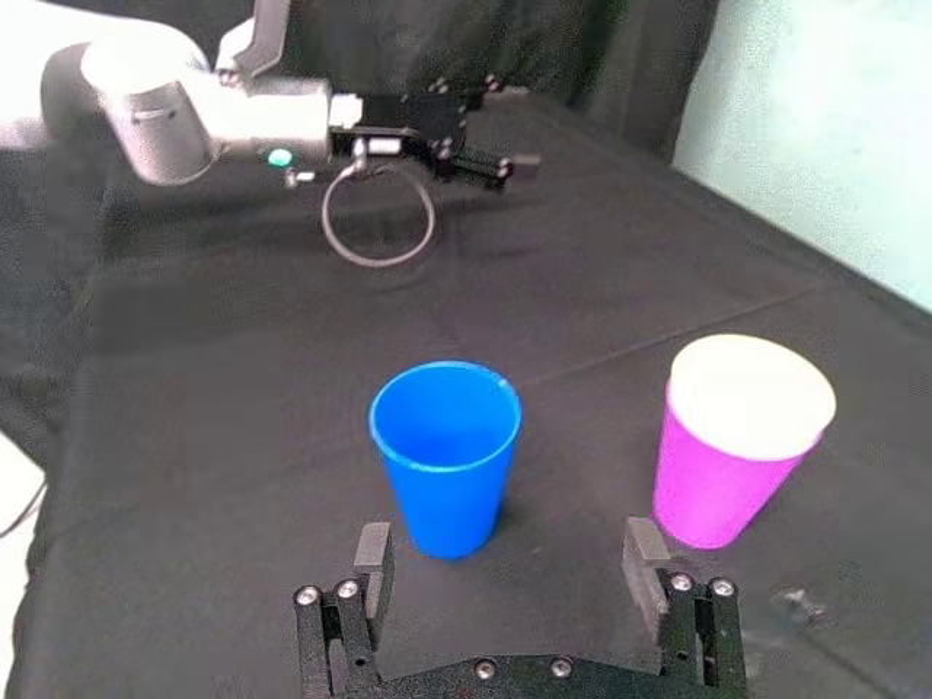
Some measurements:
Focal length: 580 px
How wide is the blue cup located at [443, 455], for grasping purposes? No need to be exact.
58 mm
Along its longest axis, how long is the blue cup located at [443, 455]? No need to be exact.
89 mm
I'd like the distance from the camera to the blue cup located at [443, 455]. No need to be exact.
296 mm
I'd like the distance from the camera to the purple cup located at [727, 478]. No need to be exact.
236 mm
